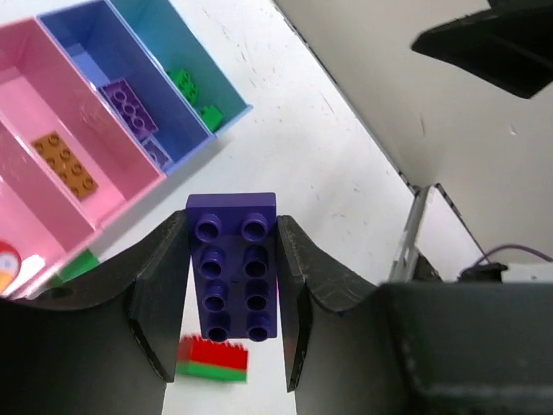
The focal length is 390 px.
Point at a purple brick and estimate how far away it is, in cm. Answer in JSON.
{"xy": [231, 225], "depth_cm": 13.7}
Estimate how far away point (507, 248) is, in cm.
81.2
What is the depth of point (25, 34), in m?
0.32
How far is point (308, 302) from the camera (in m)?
0.07
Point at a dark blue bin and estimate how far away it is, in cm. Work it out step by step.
Location: (89, 30)
Endpoints: (70, 7), (190, 155)
Apparent size = √((190 − 70)² + (155 − 7)²) = 191 px
Actual size ≈ 17.4 cm
Distance = focal length × actual size ÷ apparent size = 390 × 17.4 ÷ 191 = 35.5 cm
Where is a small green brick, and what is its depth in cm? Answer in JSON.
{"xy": [191, 369], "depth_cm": 33.5}
